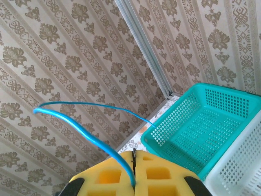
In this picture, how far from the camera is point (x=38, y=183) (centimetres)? 68.3cm
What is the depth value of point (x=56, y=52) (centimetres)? 59.9cm
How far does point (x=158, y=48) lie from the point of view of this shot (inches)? 29.2in
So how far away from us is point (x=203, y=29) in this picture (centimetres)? 49.5cm
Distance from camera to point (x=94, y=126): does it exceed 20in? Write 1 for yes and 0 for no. 1
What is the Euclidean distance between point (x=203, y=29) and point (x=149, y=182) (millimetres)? 545mm
